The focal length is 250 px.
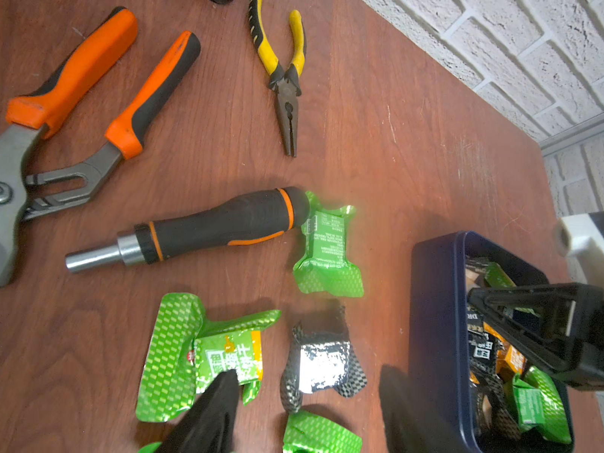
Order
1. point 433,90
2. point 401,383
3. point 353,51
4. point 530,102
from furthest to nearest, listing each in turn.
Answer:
point 530,102, point 433,90, point 353,51, point 401,383

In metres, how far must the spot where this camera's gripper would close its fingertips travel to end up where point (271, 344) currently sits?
0.11

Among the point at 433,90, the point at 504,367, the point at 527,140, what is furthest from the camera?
the point at 527,140

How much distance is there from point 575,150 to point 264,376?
84.6cm

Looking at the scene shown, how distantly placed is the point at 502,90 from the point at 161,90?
25.11 inches

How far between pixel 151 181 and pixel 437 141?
385 millimetres

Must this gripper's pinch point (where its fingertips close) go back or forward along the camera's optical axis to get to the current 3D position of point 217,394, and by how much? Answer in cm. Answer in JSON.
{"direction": "back", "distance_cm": 1.9}

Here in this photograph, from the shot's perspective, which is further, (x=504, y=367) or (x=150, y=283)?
(x=504, y=367)

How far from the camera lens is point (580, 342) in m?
0.19

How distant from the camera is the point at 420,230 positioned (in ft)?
1.02

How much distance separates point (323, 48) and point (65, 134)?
0.27m

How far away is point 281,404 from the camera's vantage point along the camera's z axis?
18.7 cm

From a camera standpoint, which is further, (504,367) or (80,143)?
(504,367)

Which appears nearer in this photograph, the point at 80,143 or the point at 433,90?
the point at 80,143

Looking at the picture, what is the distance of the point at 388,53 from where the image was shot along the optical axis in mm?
381

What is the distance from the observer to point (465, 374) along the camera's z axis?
0.21 m

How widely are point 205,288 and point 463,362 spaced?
221mm

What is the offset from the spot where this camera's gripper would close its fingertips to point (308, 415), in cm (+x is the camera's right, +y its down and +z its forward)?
(0.2, 7.9, 9.2)

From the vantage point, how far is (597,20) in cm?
39.4

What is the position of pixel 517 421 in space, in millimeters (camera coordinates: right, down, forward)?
(231, 194, 256)

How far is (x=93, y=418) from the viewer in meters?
0.14

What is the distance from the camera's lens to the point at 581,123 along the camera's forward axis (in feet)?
1.87

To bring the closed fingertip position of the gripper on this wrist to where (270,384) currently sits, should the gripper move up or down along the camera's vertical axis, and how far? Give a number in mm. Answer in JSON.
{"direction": "down", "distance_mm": 57}

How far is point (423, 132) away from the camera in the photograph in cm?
37.3

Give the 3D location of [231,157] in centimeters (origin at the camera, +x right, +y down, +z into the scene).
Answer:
(-5.9, -5.4, 21.9)

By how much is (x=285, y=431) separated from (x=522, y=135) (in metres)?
0.73

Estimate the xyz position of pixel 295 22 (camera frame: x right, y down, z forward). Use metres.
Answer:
(-0.006, -0.208, 0.283)
